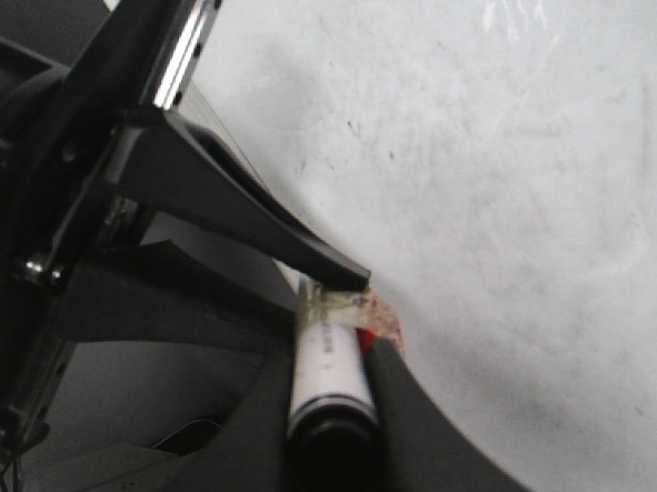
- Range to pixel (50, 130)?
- The camera is 13.4 centimetres from pixel (50, 130).
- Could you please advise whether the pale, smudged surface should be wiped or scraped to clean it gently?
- Wiped
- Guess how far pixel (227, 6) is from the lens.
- That's 28.8 centimetres.
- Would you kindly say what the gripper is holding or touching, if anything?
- A white, marker-like cylinder
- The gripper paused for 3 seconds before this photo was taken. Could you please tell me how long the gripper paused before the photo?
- 3 seconds
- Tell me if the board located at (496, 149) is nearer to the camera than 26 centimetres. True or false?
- True.
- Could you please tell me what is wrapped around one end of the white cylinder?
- A crinkled, tape-like strip is around one end of the white cylinder.
